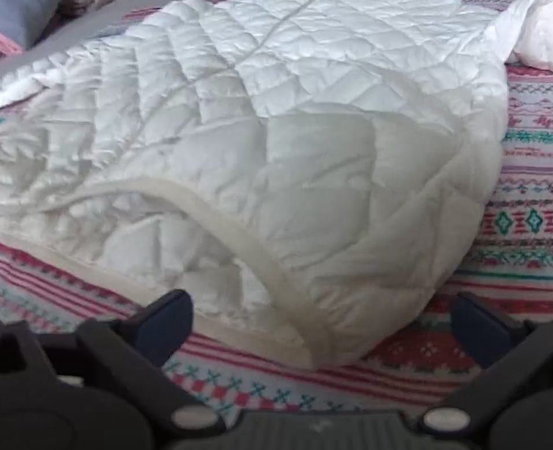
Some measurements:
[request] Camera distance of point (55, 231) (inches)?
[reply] 9.0
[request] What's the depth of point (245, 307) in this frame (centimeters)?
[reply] 18.6
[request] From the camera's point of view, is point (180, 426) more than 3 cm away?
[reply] Yes
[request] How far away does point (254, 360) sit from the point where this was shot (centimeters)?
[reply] 18.1
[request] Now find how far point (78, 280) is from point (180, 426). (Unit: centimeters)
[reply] 20.5
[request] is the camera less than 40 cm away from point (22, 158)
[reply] Yes
